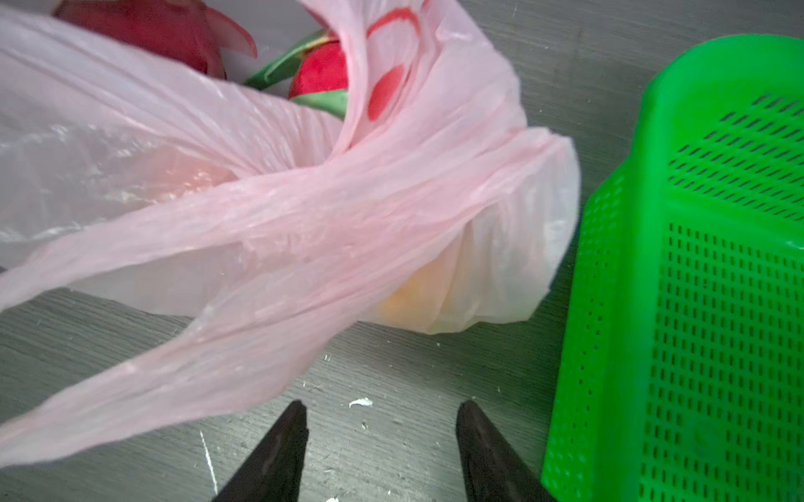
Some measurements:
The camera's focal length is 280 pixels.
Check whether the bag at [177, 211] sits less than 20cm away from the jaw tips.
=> yes
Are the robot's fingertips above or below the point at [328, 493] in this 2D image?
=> above
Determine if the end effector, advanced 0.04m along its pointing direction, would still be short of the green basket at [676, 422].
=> yes
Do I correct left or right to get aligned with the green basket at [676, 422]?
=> right
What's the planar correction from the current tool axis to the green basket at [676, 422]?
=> right: 19.2cm; down: 9.1cm
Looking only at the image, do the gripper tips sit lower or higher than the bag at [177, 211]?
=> lower
